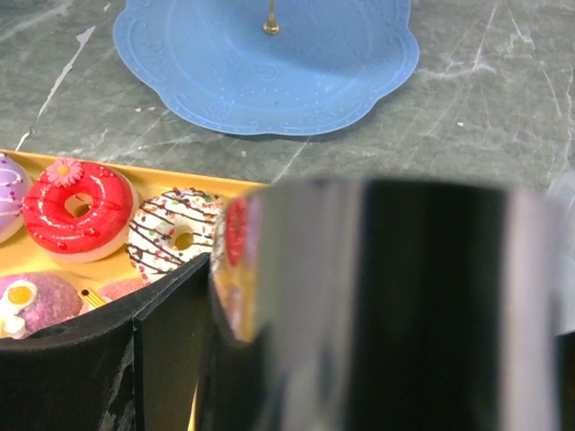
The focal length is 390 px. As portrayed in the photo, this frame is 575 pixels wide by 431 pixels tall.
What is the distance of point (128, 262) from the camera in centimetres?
26.8

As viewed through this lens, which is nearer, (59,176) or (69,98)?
(59,176)

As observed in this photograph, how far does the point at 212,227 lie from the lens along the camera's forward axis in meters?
0.250

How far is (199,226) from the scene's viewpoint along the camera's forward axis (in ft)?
0.826

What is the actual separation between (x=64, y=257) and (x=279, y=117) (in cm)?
18.2

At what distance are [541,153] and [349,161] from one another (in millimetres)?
174

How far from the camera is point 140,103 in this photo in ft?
1.057

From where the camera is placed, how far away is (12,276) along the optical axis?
0.237m

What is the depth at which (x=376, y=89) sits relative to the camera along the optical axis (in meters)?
0.326

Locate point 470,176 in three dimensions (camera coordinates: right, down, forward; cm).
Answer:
(15.3, -3.3, 31.5)

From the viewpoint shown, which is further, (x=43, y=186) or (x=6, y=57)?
(x=6, y=57)

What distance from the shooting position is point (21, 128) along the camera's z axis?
307 mm

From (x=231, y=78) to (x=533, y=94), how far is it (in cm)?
28.1

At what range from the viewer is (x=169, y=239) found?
25.2cm

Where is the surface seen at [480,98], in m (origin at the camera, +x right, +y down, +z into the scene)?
(0.178, -0.108, 0.347)

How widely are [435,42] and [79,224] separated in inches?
13.57

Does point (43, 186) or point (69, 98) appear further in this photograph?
point (69, 98)

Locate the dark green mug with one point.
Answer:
(426, 251)
